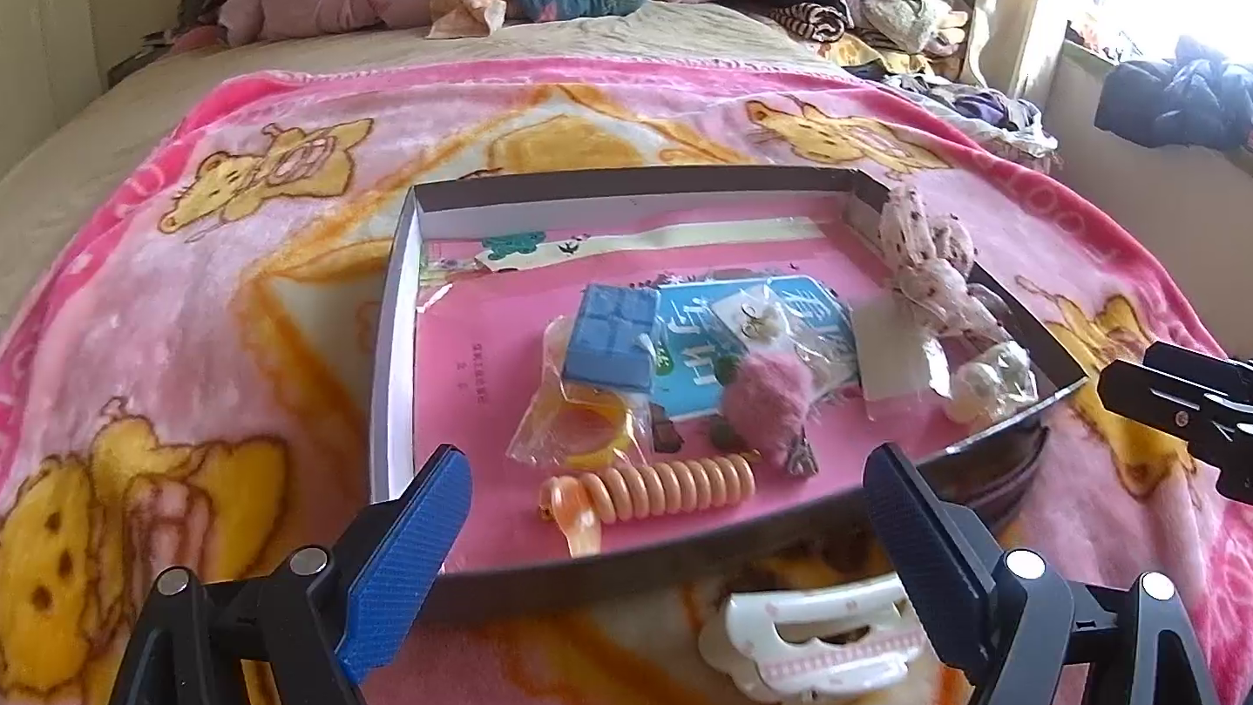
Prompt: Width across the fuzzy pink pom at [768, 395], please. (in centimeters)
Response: Around 3.0 cm

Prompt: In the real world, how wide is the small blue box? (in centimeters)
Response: Around 2.7 cm

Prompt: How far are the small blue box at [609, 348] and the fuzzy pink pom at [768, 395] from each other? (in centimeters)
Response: Around 5.8 cm

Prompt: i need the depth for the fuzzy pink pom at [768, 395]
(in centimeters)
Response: Around 18.4 cm

